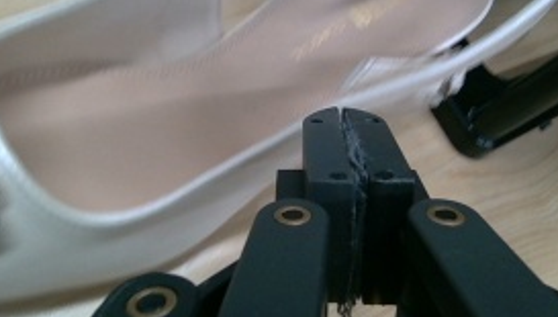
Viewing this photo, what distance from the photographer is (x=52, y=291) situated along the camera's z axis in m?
0.136

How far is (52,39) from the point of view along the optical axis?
15.7 cm

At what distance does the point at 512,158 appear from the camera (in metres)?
0.222

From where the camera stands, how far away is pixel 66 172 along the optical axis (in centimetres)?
15.1

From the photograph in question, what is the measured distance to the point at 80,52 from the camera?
0.162 meters

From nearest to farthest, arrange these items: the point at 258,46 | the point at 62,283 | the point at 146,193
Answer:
the point at 62,283, the point at 146,193, the point at 258,46

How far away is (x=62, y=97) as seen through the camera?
159 millimetres

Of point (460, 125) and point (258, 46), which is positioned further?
point (460, 125)

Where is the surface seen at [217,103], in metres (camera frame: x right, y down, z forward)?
(-0.024, -0.022, 0.174)

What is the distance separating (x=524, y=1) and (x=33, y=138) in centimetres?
29.6

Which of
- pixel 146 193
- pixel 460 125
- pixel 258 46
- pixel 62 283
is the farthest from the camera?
pixel 460 125

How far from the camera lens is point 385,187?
80mm

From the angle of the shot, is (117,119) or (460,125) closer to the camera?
(117,119)

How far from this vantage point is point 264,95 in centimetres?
17.6

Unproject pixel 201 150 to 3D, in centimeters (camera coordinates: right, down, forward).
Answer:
(-2.9, -0.3, 16.7)

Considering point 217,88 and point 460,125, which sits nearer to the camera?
point 217,88

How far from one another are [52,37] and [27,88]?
0.78 inches

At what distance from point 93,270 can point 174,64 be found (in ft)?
0.276

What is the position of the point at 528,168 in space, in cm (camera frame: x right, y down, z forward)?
(12.9, 0.5, 22.4)

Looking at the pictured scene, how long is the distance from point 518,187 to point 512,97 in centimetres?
5.5

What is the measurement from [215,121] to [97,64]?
0.158ft

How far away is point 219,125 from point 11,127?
70 mm

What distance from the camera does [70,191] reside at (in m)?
0.149
